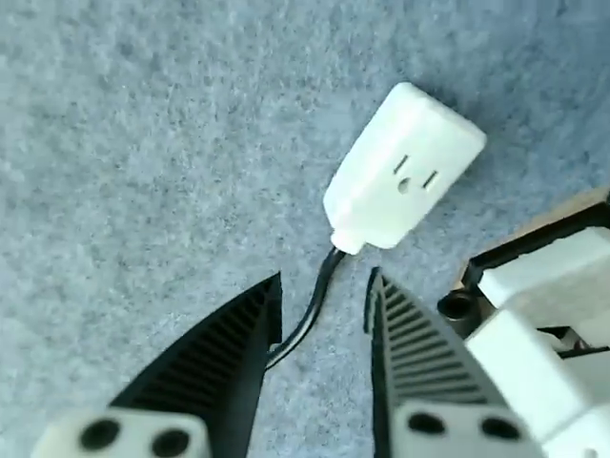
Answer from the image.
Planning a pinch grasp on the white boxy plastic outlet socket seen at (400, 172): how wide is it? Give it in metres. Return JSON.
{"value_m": 0.032}
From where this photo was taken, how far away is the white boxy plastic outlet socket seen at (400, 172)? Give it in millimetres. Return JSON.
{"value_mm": 131}
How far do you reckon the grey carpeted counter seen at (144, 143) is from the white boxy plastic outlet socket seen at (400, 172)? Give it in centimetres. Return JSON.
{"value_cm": 7.9}
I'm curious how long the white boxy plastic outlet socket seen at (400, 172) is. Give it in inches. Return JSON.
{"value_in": 2.3}
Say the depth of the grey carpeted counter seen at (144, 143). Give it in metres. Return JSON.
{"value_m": 0.133}
